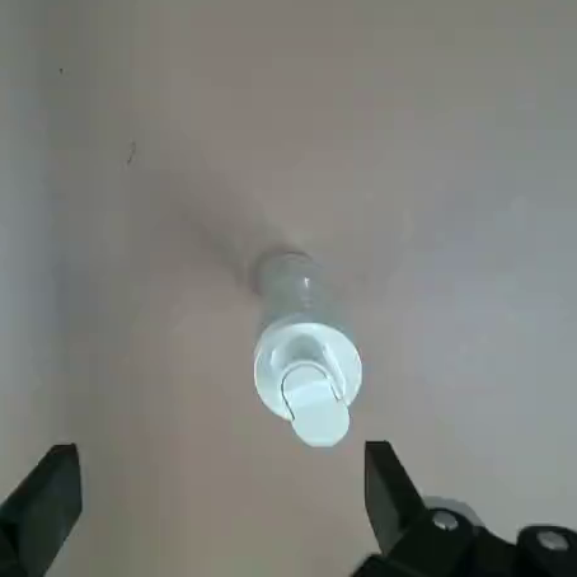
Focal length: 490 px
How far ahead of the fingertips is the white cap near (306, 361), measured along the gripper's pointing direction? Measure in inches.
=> Close to 3.6 inches.
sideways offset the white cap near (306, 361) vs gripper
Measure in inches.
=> Probably 1.4 inches right.
